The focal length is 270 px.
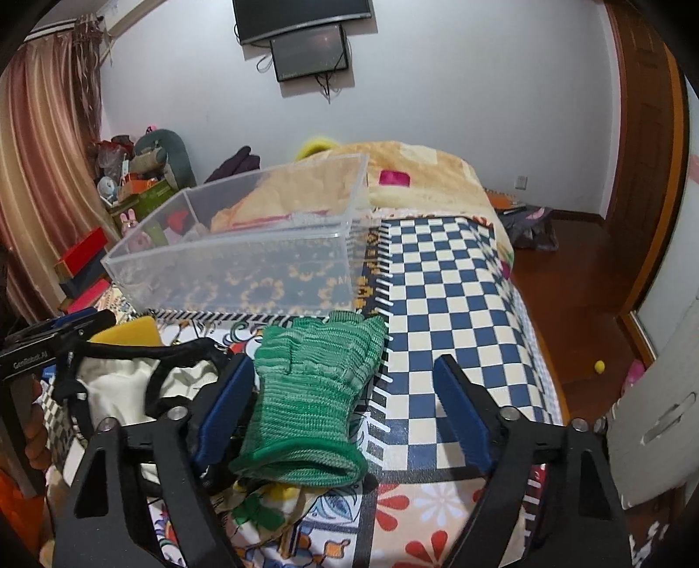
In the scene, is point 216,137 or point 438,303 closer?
point 438,303

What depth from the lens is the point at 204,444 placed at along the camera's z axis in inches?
2.42

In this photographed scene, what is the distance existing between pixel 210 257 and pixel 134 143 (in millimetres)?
2154

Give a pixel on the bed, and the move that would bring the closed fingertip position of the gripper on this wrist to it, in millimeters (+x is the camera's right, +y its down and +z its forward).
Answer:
(437, 270), offset (78, -52, 84)

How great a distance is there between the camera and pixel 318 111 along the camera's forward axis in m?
1.284

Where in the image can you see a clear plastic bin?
(245, 259)

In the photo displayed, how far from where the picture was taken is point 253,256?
0.161 metres

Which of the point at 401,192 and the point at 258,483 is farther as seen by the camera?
the point at 401,192

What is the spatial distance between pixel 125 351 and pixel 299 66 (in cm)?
152.3

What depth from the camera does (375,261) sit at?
0.779ft

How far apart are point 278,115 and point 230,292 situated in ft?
5.051

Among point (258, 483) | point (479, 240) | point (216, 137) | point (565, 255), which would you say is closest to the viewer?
point (258, 483)

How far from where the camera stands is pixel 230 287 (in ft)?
0.619

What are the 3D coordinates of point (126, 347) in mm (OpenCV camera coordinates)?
(-141, 38, 132)

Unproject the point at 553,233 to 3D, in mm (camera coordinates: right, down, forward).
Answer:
(1203, -320, 1162)

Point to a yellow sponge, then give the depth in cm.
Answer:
(126,334), 15.2 cm

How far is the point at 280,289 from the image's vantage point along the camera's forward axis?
0.594 ft

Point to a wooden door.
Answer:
(647, 154)

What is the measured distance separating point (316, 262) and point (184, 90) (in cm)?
190.3

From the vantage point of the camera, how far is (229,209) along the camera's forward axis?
0.317m

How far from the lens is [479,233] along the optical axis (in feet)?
0.845

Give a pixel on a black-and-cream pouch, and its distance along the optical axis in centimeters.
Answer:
(131, 384), 12.3 centimeters
